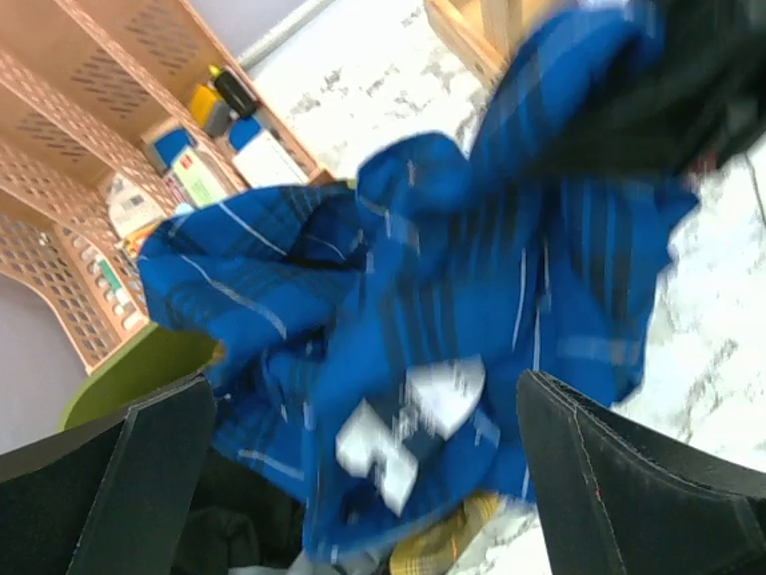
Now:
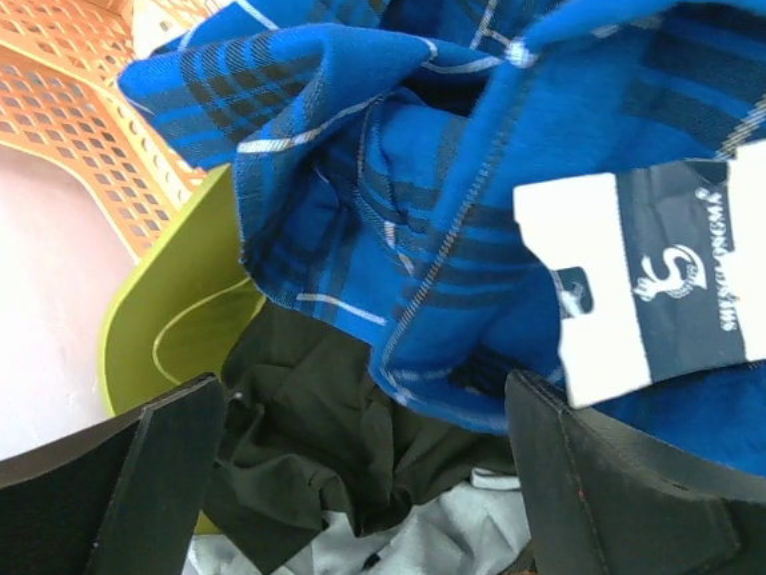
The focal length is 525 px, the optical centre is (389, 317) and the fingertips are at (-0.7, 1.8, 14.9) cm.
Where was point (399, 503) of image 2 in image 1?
[292, 547]
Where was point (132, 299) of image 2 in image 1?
[83, 400]
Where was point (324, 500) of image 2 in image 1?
[231, 555]
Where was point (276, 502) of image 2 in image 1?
[193, 554]
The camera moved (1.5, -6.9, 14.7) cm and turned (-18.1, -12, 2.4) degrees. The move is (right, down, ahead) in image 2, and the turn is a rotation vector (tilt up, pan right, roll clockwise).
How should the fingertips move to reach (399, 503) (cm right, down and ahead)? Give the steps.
Same point in image 1: (292, 547)
Lens distortion: small
With the camera's turn undone = (292, 547) rotated by (18.1, 12, -2.4) degrees = (413, 367)
Disparity in y = 367 - 503 = -136 px
Pixels from centre = 367 - 317 = 50 px
Depth = (focal length × move down - pixels from centre × move ahead) / disparity = (525 × (-6.9) - 50 × 14.7) / (-136) = (-3622.5 - 735) / (-136) = -4357.5 / (-136) = 32.0 cm
Right of the camera = (x - centre x) × depth / focal length = (399 - 389) × 32.0 / 525 = 0.6 cm
Down from the camera = (y - centre y) × depth / focal length = (503 - 317) × 32.0 / 525 = 11.3 cm
From the fingertips = (right, down, depth) - fingertips = (0.6, 11.3, 32.0) - (-0.7, 1.8, 14.9) = (1.3, 9.5, 17.1) cm
Between the fingers? no
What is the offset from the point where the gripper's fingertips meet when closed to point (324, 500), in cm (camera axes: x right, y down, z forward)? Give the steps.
Same point in image 1: (231, 555)
Lens distortion: small
With the camera's turn undone = (231, 555) rotated by (18.1, 12, -2.4) degrees = (360, 373)
Disparity in y = 373 - 500 = -127 px
Pixels from centre = 373 - 317 = 56 px
Depth = (focal length × move down - pixels from centre × move ahead) / disparity = (525 × (-6.9) - 56 × 14.7) / (-127) = (-3622.5 - 823.2) / (-127) = -4445.7 / (-127) = 35.0 cm
Right of the camera = (x - centre x) × depth / focal length = (324 - 389) × 35.0 / 525 = -4.3 cm
Down from the camera = (y - centre y) × depth / focal length = (500 - 317) × 35.0 / 525 = 12.2 cm
From the fingertips = (right, down, depth) - fingertips = (-4.3, 12.2, 35.0) - (-0.7, 1.8, 14.9) = (-3.6, 10.4, 20.1) cm
Between the fingers? no
